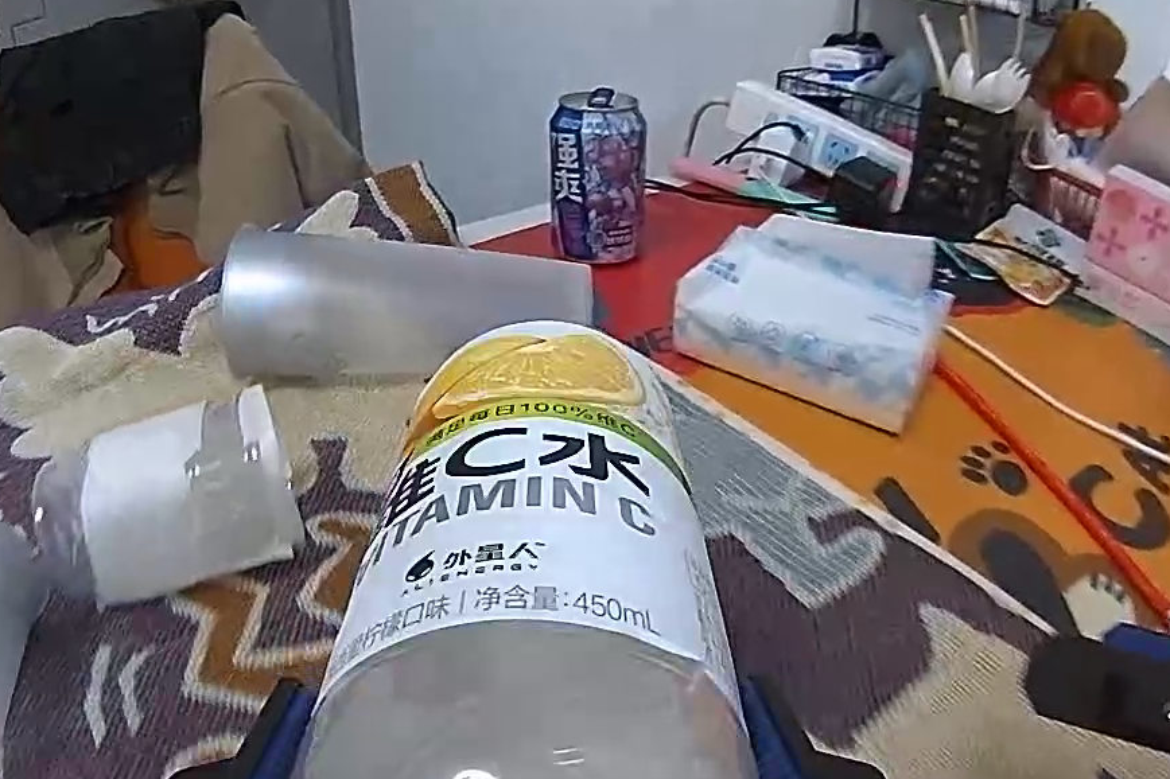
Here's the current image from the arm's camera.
In the horizontal range covered by the frosted tall cup and the white-labelled bottle at (178,511), is the white-labelled bottle at (178,511) at the left or right end?
left

Approaching the frosted tall cup to sweep it over to the white-labelled bottle at (178,511): come at it from the right or left, in camera terms?
right

If this photo were turned upside down, which would then appear higher in it: the frosted tall cup or the white-labelled bottle at (178,511)?
the white-labelled bottle

If objects in the photo were listed from top to bottom, which of the frosted tall cup or the white-labelled bottle at (178,511) would come earlier?
the frosted tall cup

